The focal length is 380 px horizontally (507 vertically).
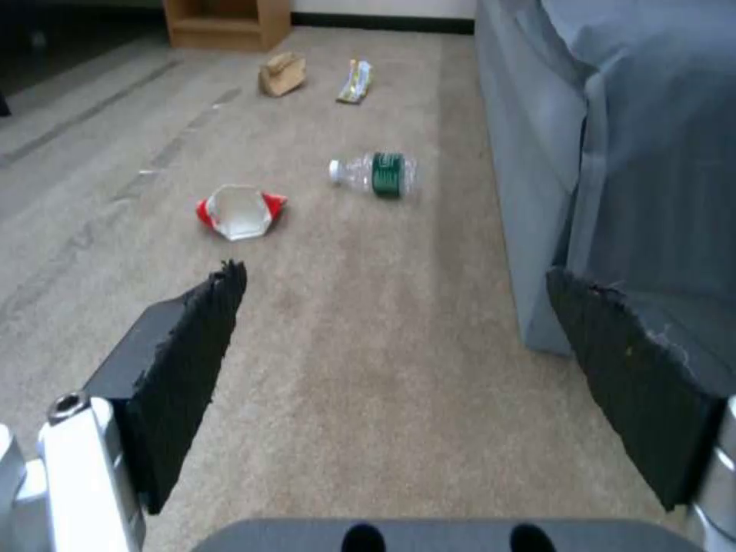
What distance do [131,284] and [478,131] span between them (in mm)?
816

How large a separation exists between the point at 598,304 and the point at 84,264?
0.737 meters

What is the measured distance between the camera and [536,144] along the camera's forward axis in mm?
436

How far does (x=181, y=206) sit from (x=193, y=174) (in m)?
0.114

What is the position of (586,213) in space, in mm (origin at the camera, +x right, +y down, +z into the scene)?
(178, -38, 304)

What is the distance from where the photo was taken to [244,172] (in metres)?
0.823

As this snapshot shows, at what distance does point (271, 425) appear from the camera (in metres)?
0.425

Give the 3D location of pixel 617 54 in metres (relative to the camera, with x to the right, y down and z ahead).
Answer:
(0.189, -0.125, 0.281)

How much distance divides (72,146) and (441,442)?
1.014 meters

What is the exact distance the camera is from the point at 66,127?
0.987 metres

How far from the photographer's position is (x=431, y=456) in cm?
40.1

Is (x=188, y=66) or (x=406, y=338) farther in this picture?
(x=188, y=66)

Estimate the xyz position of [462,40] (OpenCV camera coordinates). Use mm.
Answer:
(410, -768, 1622)

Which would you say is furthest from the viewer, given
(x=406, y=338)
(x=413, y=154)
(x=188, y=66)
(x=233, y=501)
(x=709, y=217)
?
(x=188, y=66)

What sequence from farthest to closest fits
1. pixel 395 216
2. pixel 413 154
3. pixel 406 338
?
pixel 413 154 → pixel 395 216 → pixel 406 338

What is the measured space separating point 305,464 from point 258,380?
0.368 feet

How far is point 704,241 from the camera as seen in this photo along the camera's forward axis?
1.033ft

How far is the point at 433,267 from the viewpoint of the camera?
613mm

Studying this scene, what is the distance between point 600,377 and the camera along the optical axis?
0.331 feet

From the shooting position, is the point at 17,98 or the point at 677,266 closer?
the point at 677,266

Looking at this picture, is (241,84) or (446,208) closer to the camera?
(446,208)

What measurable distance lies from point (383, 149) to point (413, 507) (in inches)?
26.26

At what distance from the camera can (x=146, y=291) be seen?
572 millimetres
